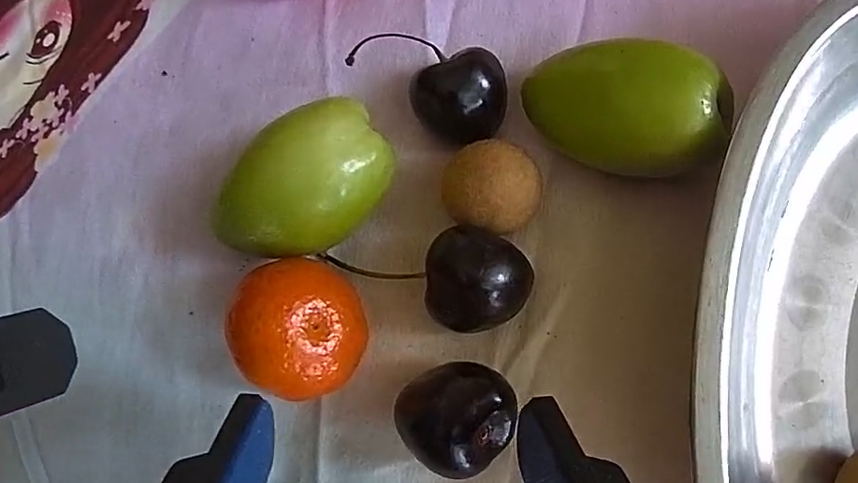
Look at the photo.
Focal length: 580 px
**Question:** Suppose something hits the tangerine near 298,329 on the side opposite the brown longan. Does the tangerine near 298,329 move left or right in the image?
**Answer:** Right

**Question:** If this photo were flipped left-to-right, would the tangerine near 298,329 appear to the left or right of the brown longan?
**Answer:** Right

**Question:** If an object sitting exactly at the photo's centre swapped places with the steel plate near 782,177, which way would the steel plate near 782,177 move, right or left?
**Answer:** Left

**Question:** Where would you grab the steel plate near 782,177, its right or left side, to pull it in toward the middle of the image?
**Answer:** Left

